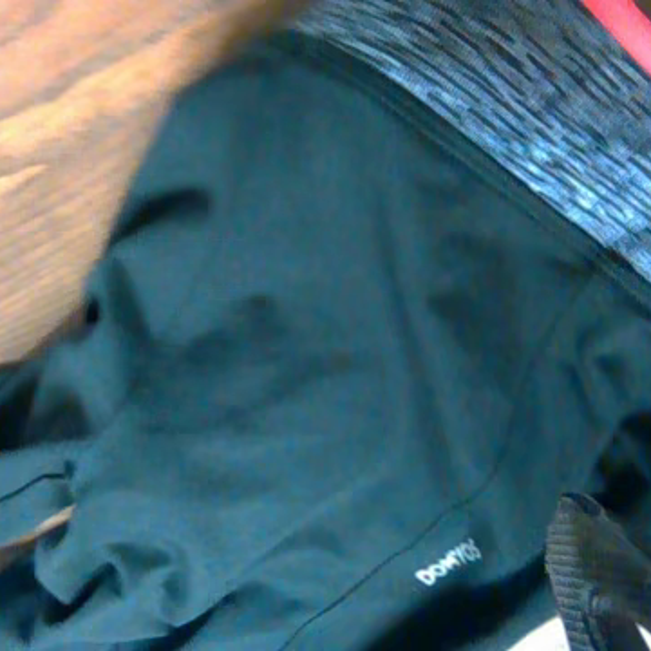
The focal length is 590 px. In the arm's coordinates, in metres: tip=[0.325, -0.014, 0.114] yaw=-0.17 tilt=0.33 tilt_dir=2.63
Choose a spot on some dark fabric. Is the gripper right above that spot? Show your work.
Dark fabric: pixel (377, 362)
Where the gripper would land: (369, 317)
Gap right in the image ≈ 0.004 m
Gap up in the image ≈ -0.017 m
Image right, in the arm's axes = (cos(yaw), sin(yaw)) = (cos(-0.17), sin(-0.17)) = (0.986, -0.169)
Image up, in the arm's axes = (-sin(yaw), cos(yaw)) = (0.169, 0.986)
Move = gap right · image right + gap up · image up = 0.004 · (0.986, -0.169) + (-0.017) · (0.169, 0.986) = (0.001, -0.017) m
New position = tip + move = (0.325, -0.014) + (0.001, -0.017) = (0.326, -0.031) m
Distance to move = √(0.001² + (-0.017)²) = 0.017 m
Lined up (within 0.02 m)? 0.017 < 0.02, so yes
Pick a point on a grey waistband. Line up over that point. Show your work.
Grey waistband: pixel (512, 64)
Where the gripper would land: (369, 317)
Gap right in the image ≈ 0.036 m
Gap up in the image ≈ 0.081 m
Image right, in the arm's axes = (cos(yaw), sin(yaw)) = (cos(-0.17), sin(-0.17)) = (0.986, -0.169)
Image up, in the arm's axes = (-sin(yaw), cos(yaw)) = (0.169, 0.986)
Move = gap right · image right + gap up · image up = 0.036 · (0.986, -0.169) + 0.081 · (0.169, 0.986) = (0.049, 0.074) m
New position = tip + move = (0.325, -0.014) + (0.049, 0.074) = (0.374, 0.060) m
Distance to move = √(0.049² + 0.074²) = 0.089 m
Lined up to begin with (within 0.02 m)? 0.089 ≥ 0.02, so no
